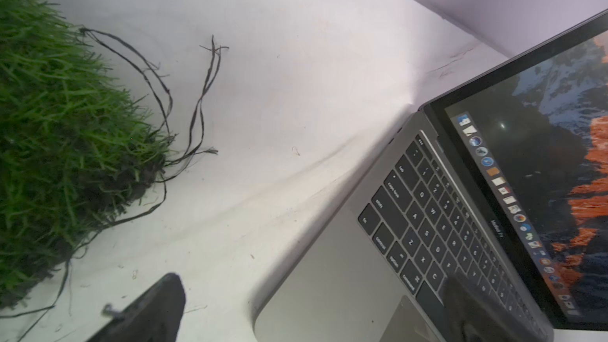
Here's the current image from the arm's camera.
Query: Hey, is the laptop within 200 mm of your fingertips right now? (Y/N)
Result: N
